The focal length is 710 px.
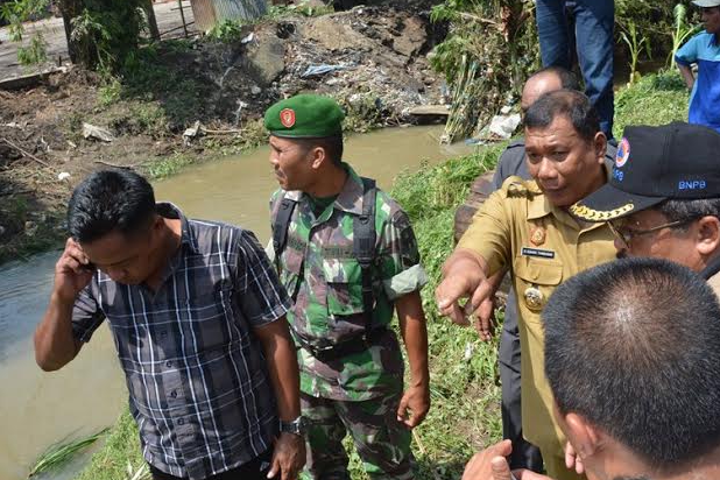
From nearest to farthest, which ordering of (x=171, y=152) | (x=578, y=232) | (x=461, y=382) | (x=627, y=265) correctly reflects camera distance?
(x=627, y=265) < (x=578, y=232) < (x=461, y=382) < (x=171, y=152)

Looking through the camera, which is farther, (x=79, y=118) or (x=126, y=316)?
(x=79, y=118)

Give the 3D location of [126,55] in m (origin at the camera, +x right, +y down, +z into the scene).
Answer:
(-4.60, -3.65, 14.23)

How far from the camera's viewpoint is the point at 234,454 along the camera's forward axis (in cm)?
250

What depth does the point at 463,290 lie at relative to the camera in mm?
2022

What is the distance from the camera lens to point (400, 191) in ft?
25.1

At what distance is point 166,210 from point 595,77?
2.77 meters

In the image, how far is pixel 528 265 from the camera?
238 cm

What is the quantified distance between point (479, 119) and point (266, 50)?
644 cm

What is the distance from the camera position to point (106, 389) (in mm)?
6278

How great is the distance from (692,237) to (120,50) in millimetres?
14216

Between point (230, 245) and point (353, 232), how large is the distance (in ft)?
1.81

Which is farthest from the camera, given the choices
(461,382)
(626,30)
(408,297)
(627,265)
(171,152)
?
(171,152)

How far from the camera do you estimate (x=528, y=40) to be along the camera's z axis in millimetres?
9867

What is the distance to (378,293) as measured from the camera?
283cm

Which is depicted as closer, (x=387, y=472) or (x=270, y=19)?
(x=387, y=472)

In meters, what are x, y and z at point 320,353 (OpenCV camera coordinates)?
(-0.16, 0.46, 2.93)

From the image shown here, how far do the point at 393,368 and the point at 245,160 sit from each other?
10.4m

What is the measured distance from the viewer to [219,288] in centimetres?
237

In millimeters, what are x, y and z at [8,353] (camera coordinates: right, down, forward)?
(-3466, 1117, 7319)

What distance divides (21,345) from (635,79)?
821 cm

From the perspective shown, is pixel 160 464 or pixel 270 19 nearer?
pixel 160 464

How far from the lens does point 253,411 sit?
99.4 inches
